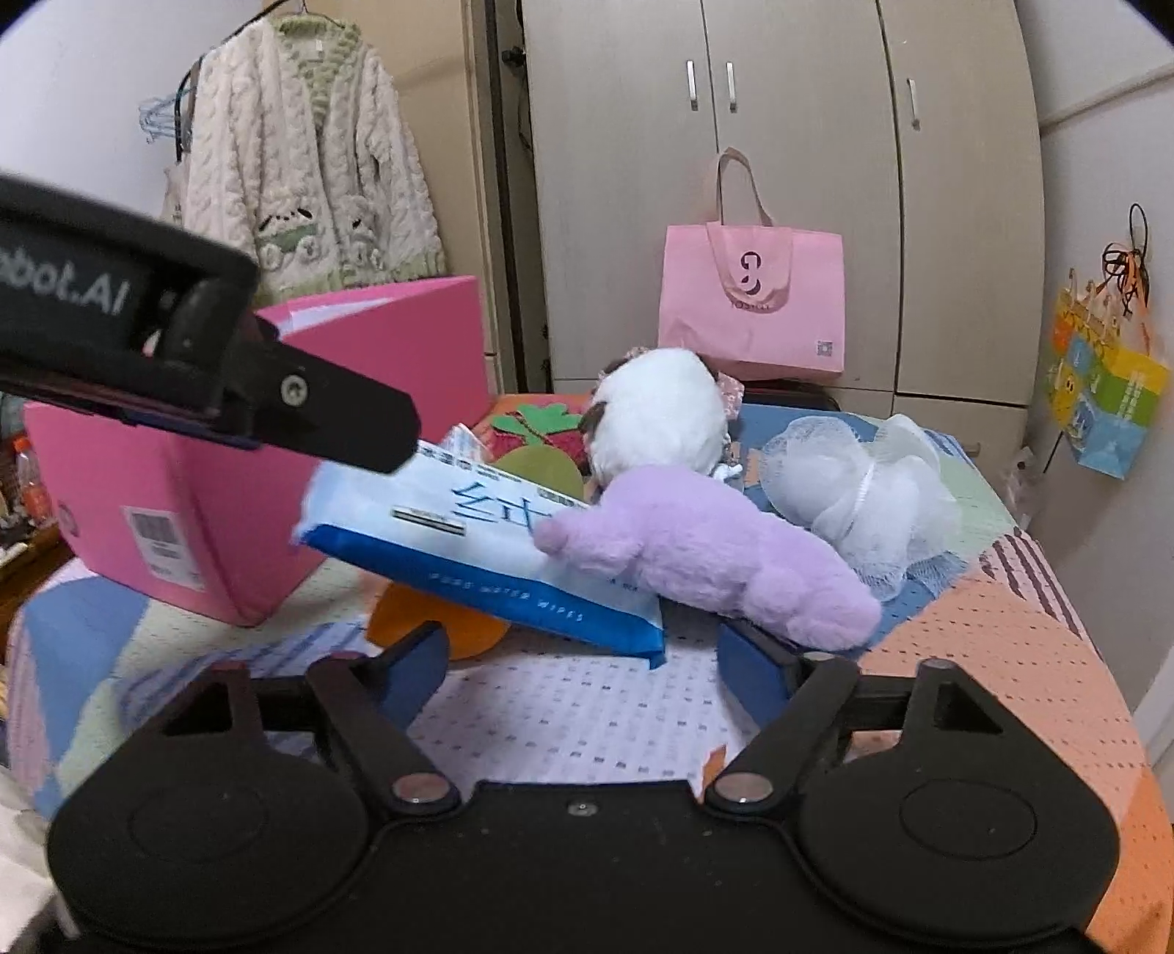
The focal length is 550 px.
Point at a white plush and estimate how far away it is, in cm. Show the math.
Position in the image: (660, 410)
Endpoints: (580, 425), (726, 405)
Span in the image = √((726 - 580)² + (425 - 405)²) = 147 px
Actual span ≈ 7.5 cm
Distance = focal length · actual span / span in the image = 550 · 7.5 / 147 = 28.1 cm
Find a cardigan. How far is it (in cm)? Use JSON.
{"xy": [307, 161], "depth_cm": 76.4}
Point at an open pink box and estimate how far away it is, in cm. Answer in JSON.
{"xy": [184, 485], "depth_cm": 16.9}
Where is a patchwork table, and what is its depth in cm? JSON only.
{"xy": [587, 719], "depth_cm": 16.3}
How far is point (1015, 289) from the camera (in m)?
0.766
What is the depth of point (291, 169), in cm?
74.3
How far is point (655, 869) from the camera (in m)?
0.046
